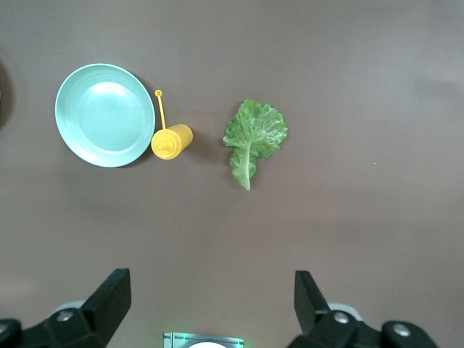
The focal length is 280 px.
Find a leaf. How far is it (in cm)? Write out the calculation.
Location: (257, 130)
Opposite edges: (230, 166), (273, 108)
Span in pixels = sqrt((273 - 230)^2 + (166 - 108)^2) = 72 px
Actual span: about 14.1 cm
Depth = focal length * actual span / span in pixels = 280 * 14.1 / 72 = 54.8 cm
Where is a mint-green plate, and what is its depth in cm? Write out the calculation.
Location: (104, 106)
Opposite edges: (105, 64), (105, 166)
Span in pixels = 166 - 64 = 102 px
Actual span: about 19.8 cm
Depth = focal length * actual span / span in pixels = 280 * 19.8 / 102 = 54.4 cm
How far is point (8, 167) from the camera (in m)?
0.602
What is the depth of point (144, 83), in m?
0.552
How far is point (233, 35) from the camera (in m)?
0.527
